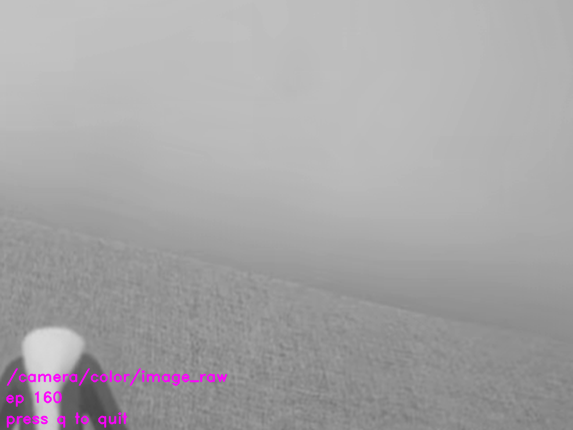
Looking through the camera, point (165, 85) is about 315 mm away.
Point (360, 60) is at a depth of 314 mm.
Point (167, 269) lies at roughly 195 mm from the camera.
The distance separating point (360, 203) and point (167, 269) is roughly 175 mm.
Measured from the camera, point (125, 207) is 352 mm away.
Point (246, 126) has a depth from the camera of 329 mm.
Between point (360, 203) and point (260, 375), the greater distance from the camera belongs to point (360, 203).
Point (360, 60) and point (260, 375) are 178 mm apart.
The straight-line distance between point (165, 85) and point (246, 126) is 41 mm.
